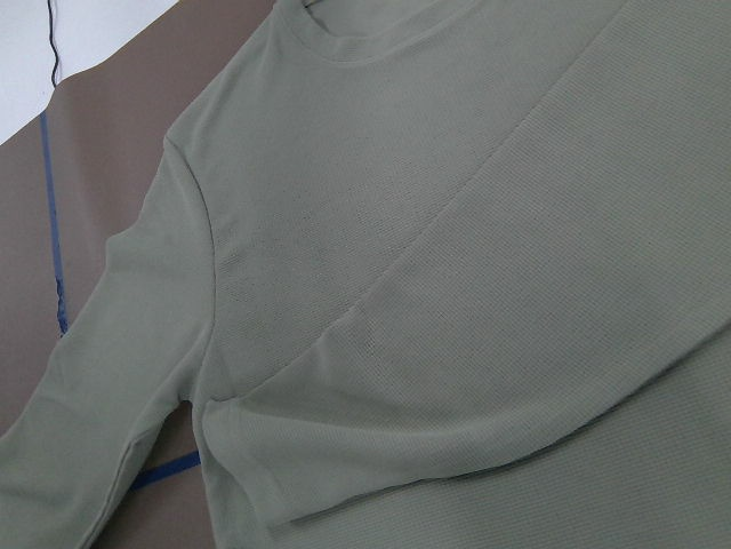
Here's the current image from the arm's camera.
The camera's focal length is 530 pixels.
How far does the camera sit from pixel column 7, row 283?

It's about 52.9 centimetres away.

depth from camera for pixel column 704, row 351

Maybe 25.4 centimetres.

distance from camera to pixel column 444, row 504?

The depth is 29.5 centimetres.

How far into the scene is pixel column 459, row 398, counting from the camera?

Approximately 30.2 centimetres.

Work out how far pixel column 69, row 205 is from the camera's viewpoint.

It's 51.0 centimetres away.

